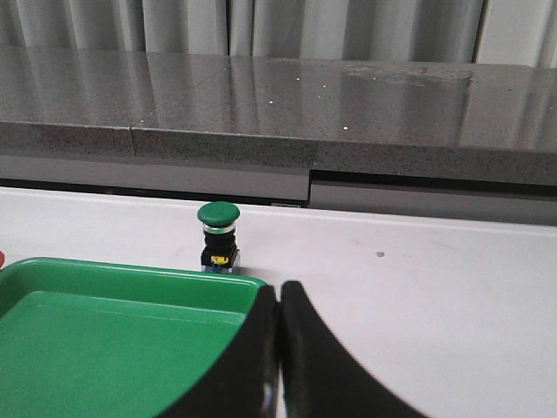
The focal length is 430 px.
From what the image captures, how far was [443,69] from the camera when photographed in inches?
38.68

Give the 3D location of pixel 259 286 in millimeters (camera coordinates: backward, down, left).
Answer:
(-375, 76, 14)

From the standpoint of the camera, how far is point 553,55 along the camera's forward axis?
3.325 feet

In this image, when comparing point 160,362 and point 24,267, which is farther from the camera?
point 24,267

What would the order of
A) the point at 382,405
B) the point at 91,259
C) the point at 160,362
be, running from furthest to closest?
the point at 91,259 → the point at 160,362 → the point at 382,405

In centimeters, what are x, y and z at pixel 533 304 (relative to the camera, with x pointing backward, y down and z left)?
(-40.0, 9.7, -23.9)

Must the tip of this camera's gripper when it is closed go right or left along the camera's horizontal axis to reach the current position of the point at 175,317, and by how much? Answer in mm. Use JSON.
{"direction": "left", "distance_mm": 91}

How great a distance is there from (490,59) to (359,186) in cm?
75.2

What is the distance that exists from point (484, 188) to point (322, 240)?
0.21 metres

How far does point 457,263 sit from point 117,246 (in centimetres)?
36.8

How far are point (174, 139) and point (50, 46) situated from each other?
87.5 centimetres

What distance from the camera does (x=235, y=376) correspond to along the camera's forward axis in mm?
72

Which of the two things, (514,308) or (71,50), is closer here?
(514,308)

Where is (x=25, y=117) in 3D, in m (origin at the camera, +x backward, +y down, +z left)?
(-0.569, -0.108, 0.329)

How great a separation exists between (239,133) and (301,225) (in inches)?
5.33

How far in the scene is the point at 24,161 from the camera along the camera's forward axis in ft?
1.94

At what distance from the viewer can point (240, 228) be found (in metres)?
0.52

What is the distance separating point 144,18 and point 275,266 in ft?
3.10

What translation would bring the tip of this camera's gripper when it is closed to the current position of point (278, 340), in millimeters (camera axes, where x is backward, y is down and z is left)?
(31, -4, 3)

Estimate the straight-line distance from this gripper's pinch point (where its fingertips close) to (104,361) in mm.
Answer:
267

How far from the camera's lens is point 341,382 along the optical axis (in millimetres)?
69

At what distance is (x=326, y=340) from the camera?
0.271 ft

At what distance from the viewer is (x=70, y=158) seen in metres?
0.58

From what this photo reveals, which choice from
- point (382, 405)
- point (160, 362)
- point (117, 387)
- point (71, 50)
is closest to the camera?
point (382, 405)

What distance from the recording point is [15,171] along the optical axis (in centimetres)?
60.2

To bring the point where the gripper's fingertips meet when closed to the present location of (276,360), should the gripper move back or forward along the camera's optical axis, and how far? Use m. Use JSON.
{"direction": "back", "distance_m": 0.037}

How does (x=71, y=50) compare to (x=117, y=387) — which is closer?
(x=117, y=387)
